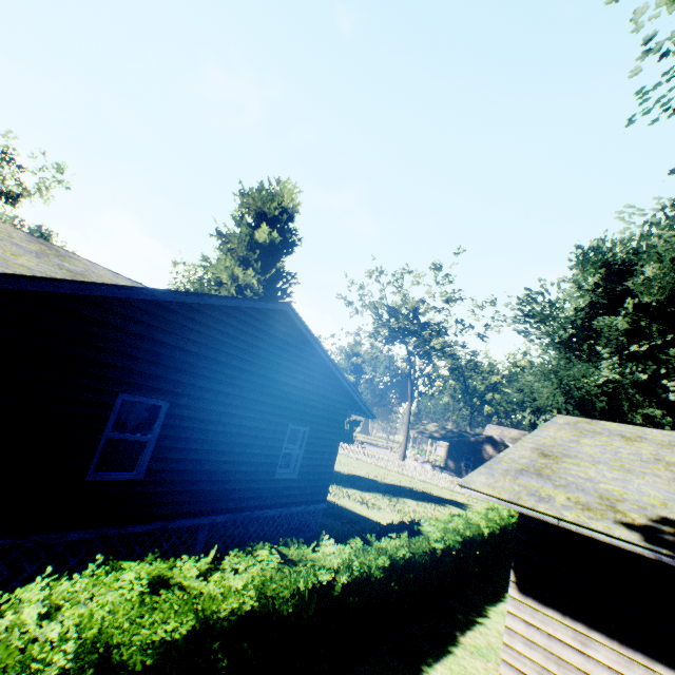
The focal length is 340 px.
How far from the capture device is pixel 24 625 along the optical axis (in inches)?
120

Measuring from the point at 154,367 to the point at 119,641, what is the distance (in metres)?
4.59

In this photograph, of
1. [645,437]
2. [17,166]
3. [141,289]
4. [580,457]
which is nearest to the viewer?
[141,289]

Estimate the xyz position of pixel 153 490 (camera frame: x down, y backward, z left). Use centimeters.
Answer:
(322, -709, 386)

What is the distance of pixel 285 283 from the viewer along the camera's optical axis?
24.0 meters

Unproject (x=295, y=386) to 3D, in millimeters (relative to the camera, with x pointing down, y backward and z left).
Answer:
(1520, -10461, 1291)

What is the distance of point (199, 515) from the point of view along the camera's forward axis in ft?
26.3

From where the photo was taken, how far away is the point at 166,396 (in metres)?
7.16

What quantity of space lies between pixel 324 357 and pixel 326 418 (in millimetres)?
2532

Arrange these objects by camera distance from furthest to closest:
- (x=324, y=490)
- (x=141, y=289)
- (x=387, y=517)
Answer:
(x=387, y=517) → (x=324, y=490) → (x=141, y=289)

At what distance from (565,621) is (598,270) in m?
16.7

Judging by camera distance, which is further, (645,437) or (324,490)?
(324,490)

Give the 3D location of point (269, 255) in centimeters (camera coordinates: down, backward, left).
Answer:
(-596, -2461, 496)

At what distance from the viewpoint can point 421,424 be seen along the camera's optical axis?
4928 centimetres

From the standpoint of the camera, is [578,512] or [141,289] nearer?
[578,512]

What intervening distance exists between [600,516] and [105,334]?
27.6 ft

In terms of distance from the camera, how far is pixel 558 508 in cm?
486

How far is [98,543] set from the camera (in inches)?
252

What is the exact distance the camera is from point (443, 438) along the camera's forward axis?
44.2m

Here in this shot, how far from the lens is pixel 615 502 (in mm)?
5055

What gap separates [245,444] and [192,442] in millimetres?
1590

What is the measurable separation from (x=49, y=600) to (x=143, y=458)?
3942mm

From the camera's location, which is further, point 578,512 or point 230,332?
point 230,332
